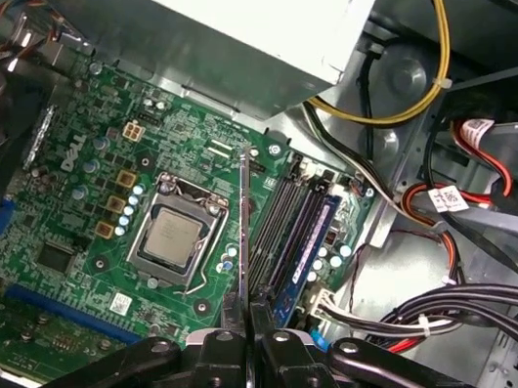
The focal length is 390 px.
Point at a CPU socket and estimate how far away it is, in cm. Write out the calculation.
Pixel: (185, 221)
Endpoints: (158, 278), (197, 187)
Span in the image = sqrt((197 - 158)**2 + (278 - 187)**2) = 99 px
True span ~ 6.6 cm
Distance = focal length * true span / span in the image = 390 * 6.6 / 99 = 26.0 cm
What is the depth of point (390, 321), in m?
0.228
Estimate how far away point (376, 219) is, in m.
0.278
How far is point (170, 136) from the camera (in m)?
0.263
